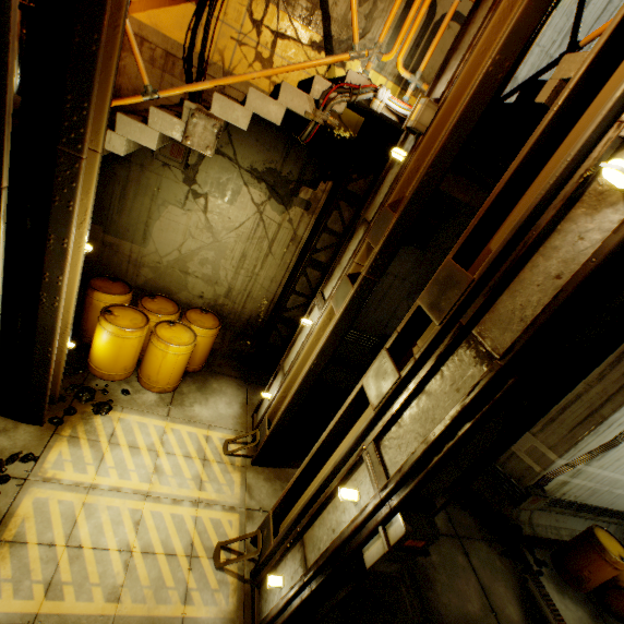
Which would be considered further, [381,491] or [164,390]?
[164,390]

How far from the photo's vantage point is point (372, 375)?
3.53m

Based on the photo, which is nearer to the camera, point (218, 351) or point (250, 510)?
point (250, 510)

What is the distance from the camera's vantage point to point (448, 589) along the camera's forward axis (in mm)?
5874

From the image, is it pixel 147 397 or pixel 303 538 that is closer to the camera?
pixel 303 538

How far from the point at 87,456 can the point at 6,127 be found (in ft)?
14.9

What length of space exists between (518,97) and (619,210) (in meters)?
3.04

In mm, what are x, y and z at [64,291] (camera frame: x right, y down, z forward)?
(-2947, -236, 4122)

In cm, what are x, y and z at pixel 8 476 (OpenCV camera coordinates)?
(-386, 209, 431)

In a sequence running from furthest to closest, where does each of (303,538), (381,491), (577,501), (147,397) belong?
(577,501)
(147,397)
(303,538)
(381,491)

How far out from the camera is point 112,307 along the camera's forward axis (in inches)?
242

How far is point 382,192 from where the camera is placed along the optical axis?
16.3 ft

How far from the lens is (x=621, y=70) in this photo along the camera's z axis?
7.85 feet

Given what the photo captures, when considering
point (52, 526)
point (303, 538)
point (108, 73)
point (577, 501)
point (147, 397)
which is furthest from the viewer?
point (577, 501)

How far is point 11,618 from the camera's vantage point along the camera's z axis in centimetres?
338

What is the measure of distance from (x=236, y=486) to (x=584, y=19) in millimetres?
10015

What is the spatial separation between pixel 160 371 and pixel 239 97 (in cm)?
501

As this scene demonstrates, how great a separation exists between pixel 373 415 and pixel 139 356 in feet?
16.3

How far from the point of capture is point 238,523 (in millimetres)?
5191

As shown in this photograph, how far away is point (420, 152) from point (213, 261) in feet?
15.9

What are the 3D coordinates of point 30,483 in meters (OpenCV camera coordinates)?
(-3.65, 2.23, 4.40)

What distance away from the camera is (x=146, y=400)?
6.27 meters

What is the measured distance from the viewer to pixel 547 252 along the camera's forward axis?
2.33 metres
